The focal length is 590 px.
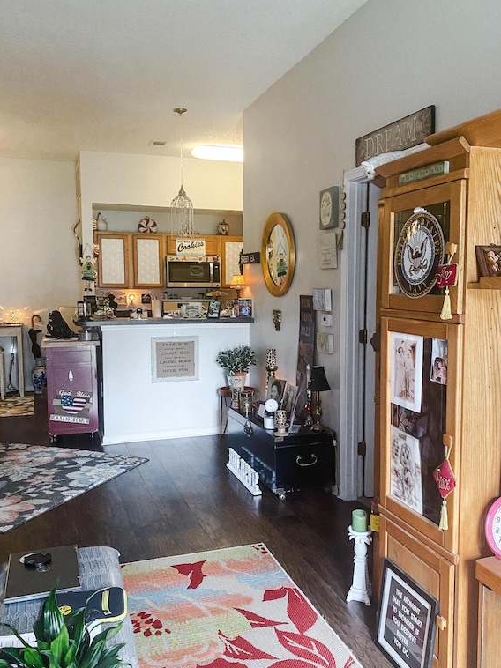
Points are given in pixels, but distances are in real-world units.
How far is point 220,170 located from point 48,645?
21.8ft

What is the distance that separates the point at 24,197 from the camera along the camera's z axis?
798 cm

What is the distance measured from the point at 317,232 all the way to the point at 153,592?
8.55 ft

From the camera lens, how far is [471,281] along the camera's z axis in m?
1.84

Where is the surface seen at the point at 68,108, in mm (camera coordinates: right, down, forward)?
(-1681, -2080, 5480)

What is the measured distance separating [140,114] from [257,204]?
1421mm

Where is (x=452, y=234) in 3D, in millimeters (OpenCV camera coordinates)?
(639, -314, 1858)

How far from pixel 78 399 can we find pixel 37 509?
1.89 meters

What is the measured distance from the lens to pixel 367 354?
12.7ft

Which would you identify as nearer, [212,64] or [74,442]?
[212,64]

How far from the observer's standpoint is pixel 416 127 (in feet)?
9.74

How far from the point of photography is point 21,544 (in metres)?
3.27

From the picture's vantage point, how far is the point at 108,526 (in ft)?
11.5

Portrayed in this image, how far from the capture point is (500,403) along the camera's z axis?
75.7 inches

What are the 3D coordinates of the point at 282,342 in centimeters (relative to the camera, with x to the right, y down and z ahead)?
(27, 7, 497)

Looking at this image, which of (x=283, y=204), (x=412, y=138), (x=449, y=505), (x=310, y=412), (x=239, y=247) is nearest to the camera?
(x=449, y=505)

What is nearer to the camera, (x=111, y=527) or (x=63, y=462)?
(x=111, y=527)

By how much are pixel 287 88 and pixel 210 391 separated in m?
2.78

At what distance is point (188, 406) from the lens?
559 centimetres

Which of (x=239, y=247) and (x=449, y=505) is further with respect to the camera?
(x=239, y=247)

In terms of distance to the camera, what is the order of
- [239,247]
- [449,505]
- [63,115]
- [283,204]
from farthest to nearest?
[239,247] > [63,115] > [283,204] > [449,505]

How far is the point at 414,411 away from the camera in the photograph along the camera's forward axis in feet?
6.90

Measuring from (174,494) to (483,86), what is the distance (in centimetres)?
303
